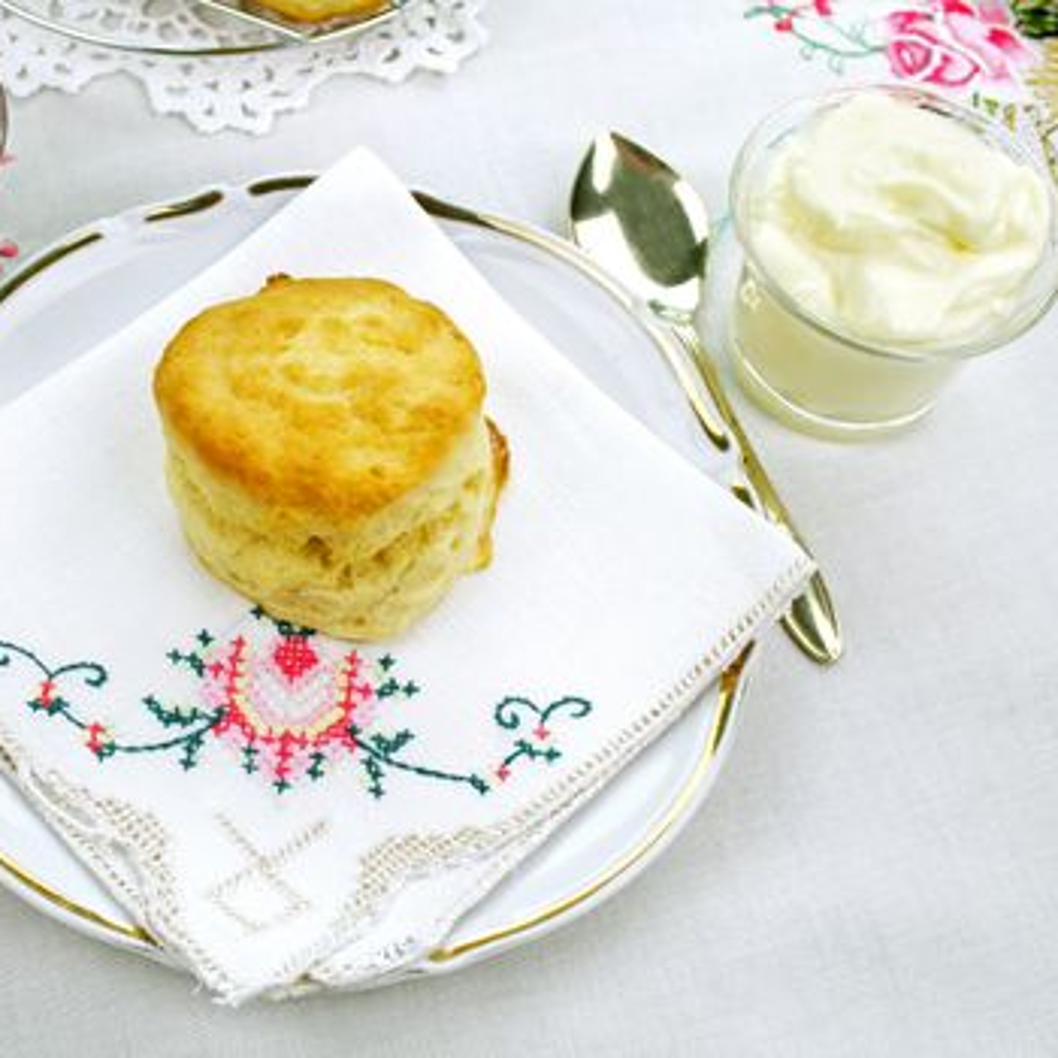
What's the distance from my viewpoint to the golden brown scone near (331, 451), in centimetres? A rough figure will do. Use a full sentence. The distance between the lens and the golden brown scone near (331, 451) is 38 cm.
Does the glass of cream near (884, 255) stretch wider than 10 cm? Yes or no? no
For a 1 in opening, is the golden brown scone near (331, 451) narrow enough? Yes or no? no
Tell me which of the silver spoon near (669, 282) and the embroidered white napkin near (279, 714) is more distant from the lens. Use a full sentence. Out of the silver spoon near (669, 282) and the embroidered white napkin near (279, 714), the one further from the camera is the silver spoon.
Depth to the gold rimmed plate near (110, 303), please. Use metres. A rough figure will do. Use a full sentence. From the viewpoint of this photo, the gold rimmed plate near (110, 303) is 0.45 m away.
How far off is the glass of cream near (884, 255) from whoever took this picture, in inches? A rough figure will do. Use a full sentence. The camera is separated from the glass of cream near (884, 255) by 17 in.
